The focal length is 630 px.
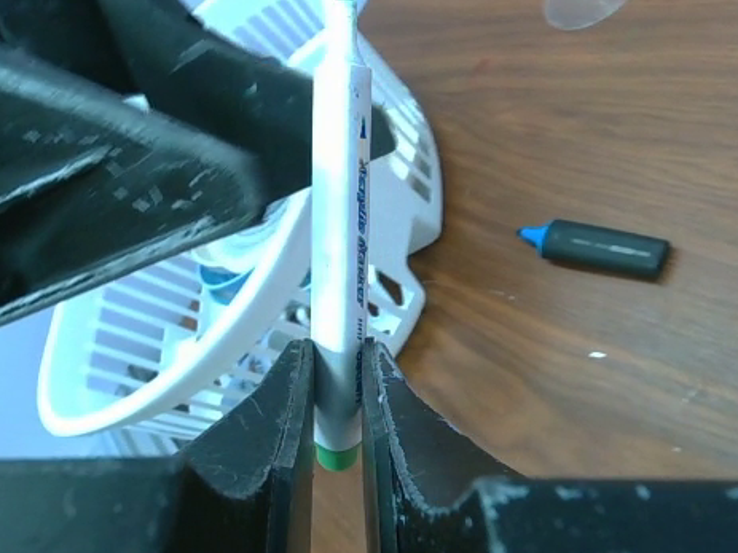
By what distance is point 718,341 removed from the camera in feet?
1.07

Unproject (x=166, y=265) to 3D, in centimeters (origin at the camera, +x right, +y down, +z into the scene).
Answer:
(-20.5, -1.1, 62.7)

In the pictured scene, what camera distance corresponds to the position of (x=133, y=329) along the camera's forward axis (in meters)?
0.57

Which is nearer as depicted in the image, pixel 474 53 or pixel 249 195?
pixel 249 195

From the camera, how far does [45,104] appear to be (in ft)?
0.41

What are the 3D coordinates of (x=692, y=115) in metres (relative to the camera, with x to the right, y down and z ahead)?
(0.197, -0.098, 0.388)

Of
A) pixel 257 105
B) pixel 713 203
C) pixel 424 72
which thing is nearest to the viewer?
pixel 257 105

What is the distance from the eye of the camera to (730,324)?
326 mm

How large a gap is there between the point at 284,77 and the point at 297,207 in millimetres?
171

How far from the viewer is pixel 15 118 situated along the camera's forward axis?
0.13m

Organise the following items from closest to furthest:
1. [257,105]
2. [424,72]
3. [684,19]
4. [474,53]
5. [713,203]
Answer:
[257,105] → [713,203] → [684,19] → [474,53] → [424,72]

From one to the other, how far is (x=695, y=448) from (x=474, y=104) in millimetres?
320

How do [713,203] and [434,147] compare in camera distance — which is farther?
[434,147]

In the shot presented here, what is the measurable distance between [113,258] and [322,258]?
0.05 m

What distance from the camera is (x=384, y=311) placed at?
17.53 inches

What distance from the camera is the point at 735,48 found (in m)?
0.39

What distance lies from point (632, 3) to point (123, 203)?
17.49 inches

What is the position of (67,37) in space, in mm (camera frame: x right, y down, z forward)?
(-90, -71, 182)

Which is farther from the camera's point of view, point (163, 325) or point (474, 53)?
point (163, 325)

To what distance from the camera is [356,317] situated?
13.9 cm

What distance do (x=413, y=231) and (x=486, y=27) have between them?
0.22 metres

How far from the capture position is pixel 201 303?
2.066 feet

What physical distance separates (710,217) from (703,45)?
125 millimetres
